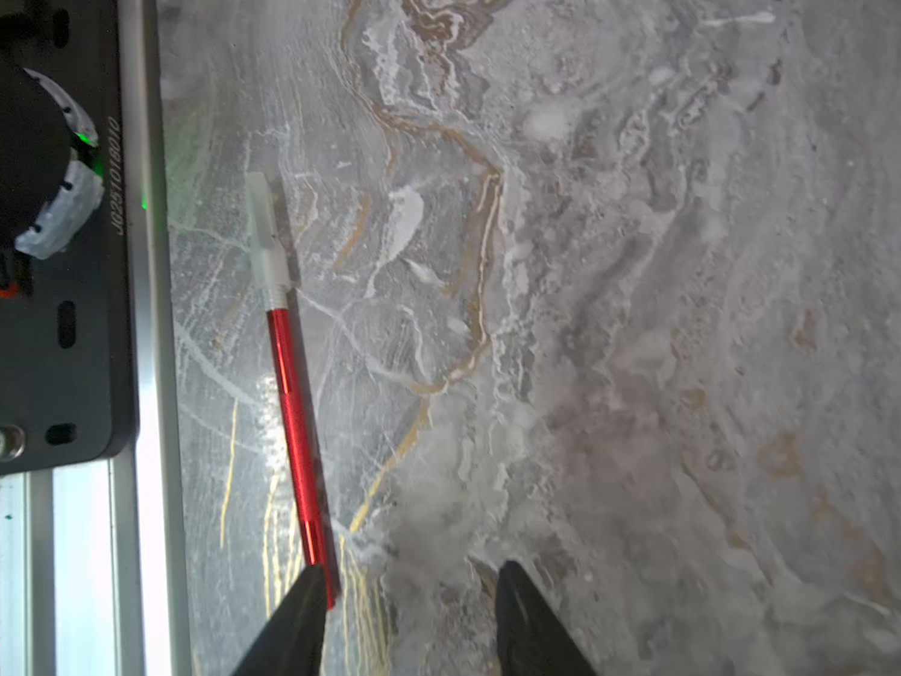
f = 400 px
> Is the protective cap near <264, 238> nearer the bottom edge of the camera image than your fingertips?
Nope.
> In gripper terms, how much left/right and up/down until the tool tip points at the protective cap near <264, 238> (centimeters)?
Left: 5.7 centimeters; up: 5.8 centimeters.
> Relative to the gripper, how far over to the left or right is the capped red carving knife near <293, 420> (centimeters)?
Left: 4.4 centimeters.
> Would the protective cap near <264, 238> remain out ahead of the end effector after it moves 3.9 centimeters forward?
Yep.
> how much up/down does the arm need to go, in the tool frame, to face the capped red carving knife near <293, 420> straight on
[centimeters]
Up: 0.7 centimeters.
